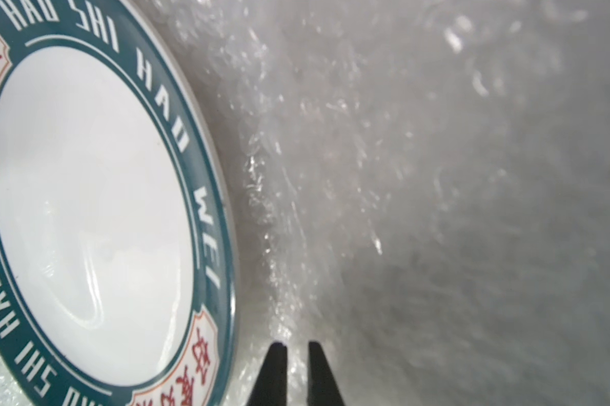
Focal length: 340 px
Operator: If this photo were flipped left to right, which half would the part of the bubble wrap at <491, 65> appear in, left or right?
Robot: Left
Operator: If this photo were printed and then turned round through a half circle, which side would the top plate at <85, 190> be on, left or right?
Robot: Right
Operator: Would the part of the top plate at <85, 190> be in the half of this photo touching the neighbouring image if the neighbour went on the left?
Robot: Yes
